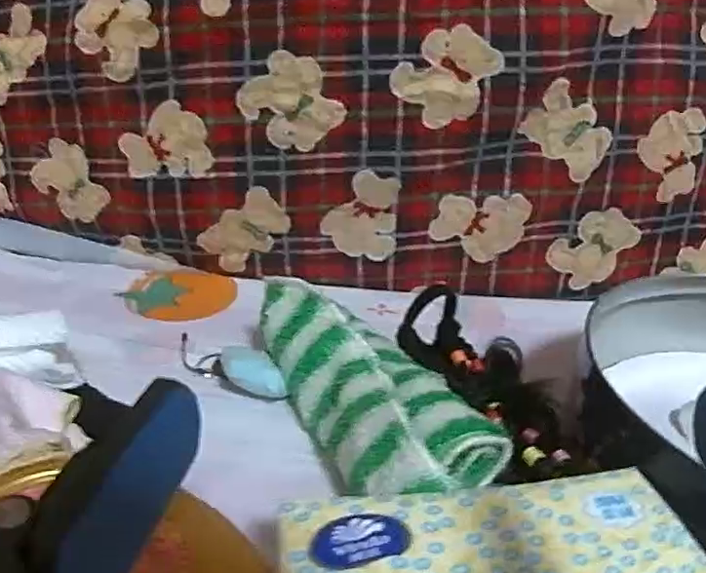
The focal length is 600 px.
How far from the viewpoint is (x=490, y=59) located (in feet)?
1.240

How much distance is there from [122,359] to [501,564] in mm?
278

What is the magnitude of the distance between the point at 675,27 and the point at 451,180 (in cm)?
20.7

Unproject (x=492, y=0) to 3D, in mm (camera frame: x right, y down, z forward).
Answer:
(91, -193, 361)

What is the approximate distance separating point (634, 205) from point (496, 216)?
113 mm

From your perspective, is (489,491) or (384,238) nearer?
(489,491)

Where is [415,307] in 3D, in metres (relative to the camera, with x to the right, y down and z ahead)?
(0.033, 0.011, 0.313)

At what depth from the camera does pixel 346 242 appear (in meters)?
0.460

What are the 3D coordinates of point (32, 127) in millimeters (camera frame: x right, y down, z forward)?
(-269, -120, 430)

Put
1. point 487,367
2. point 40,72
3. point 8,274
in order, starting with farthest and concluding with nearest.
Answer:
point 8,274, point 40,72, point 487,367

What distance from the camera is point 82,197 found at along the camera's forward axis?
0.456 m

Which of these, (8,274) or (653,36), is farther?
(8,274)

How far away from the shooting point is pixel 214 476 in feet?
0.883

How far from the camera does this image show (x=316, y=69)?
39.4cm

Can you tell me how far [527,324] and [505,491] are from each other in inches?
10.35

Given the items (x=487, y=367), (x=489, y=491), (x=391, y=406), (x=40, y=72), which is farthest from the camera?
(x=40, y=72)

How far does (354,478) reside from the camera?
9.58 inches

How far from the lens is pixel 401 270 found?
471 mm

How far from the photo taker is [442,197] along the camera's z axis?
0.435 m

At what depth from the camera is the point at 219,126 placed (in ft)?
1.370

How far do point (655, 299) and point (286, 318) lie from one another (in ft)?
0.768

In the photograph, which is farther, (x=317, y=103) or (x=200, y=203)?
(x=200, y=203)

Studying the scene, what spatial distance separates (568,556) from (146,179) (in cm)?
39.6
